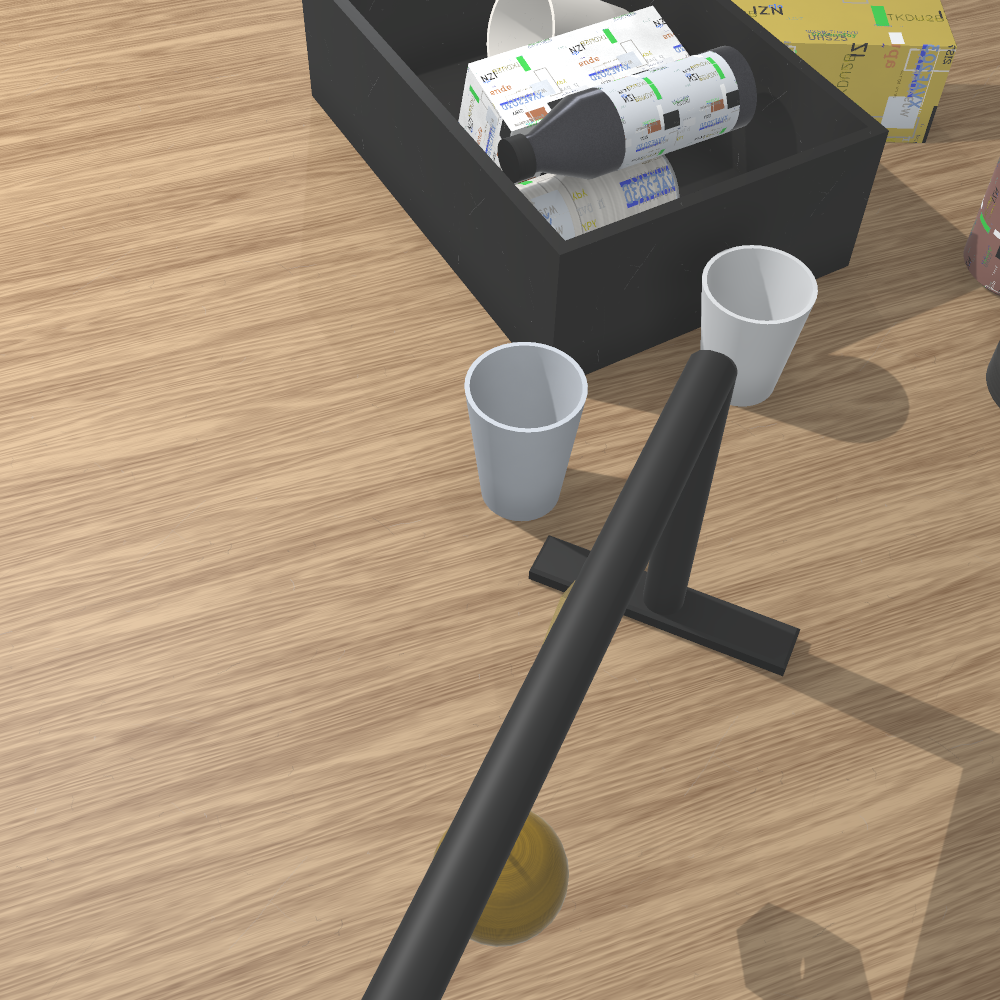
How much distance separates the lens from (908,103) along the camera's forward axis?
104.7cm

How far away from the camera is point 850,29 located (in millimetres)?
1017

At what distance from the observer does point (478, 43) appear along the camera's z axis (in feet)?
3.731

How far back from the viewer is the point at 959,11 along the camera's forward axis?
1199mm

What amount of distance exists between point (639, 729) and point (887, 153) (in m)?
0.573

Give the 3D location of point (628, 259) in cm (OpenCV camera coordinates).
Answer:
(8.2, -15.3, 84.2)

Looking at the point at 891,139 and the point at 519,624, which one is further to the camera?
the point at 891,139

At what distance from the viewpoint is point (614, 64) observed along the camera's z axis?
0.977 meters

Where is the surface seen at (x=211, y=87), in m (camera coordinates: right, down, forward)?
(-0.241, -0.344, 1.103)

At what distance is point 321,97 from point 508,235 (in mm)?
309

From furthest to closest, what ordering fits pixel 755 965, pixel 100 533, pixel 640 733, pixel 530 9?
pixel 530 9 > pixel 100 533 > pixel 640 733 > pixel 755 965

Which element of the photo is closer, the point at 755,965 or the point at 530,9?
the point at 755,965

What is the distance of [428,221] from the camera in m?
0.976

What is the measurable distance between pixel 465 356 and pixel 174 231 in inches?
9.97

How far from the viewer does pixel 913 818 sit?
711mm

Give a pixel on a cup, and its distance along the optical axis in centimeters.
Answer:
(524,400), 81.9 centimeters

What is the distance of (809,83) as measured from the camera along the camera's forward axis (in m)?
0.927

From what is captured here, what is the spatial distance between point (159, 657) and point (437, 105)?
1.350 feet
